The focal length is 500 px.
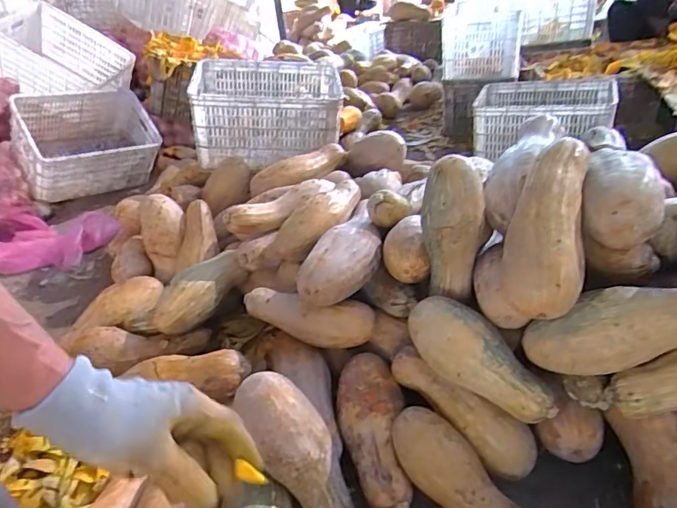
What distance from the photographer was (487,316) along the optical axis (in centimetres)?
92.3

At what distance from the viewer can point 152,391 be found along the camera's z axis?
358 millimetres

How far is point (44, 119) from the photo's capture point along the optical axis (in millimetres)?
2071

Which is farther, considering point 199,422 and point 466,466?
point 466,466

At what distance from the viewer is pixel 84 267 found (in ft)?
5.70

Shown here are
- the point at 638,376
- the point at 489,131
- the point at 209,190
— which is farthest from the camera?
the point at 489,131

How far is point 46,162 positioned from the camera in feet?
6.16

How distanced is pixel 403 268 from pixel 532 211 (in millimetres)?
300

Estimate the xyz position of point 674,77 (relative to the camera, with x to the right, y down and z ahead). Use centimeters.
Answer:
(137.0, -71.9, 203.4)

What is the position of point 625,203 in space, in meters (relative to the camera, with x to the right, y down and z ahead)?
(0.447, -0.078, 0.774)

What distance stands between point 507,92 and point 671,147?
111.8 cm

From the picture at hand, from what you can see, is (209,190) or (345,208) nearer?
(345,208)

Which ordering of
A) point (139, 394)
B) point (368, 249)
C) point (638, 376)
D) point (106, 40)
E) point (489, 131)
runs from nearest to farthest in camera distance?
point (139, 394) → point (638, 376) → point (368, 249) → point (489, 131) → point (106, 40)

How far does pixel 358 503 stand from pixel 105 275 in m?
1.21

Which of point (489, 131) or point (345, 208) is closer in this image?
point (345, 208)

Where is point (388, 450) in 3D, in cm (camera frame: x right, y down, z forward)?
(9.3, 36.1, 91.2)

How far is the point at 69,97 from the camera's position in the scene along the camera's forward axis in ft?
6.72

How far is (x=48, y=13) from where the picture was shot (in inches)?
88.41

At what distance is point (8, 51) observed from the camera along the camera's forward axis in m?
2.06

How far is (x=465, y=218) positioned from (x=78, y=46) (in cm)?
214.8

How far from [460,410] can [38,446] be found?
89.7 cm

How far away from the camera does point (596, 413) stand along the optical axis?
0.87 m

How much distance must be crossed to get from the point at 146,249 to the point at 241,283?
14.54 inches
